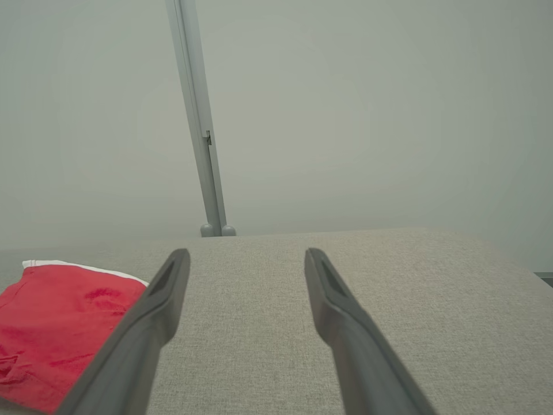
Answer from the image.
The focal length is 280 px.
**Question:** what is distance between the spot at pixel (x=263, y=382) and the spot at pixel (x=321, y=400)
a: 0.07 m
b: 0.05 m
**Answer:** b: 0.05 m

**Question:** Between the spot at pixel (x=321, y=400) and the spot at pixel (x=30, y=109), how much farther out is the latter?
a: 0.45 m
b: 0.32 m
**Answer:** a: 0.45 m

**Question:** Along the viewing direction, how far away is the spot at pixel (x=263, y=382)?
a: 0.23 m
b: 0.47 m
c: 0.96 m
**Answer:** a: 0.23 m

**Question:** Not the pixel distance, the real one: how far is the spot at pixel (x=235, y=112) from the spot at pixel (x=311, y=365)?
a: 0.58 m
b: 0.36 m
**Answer:** a: 0.58 m

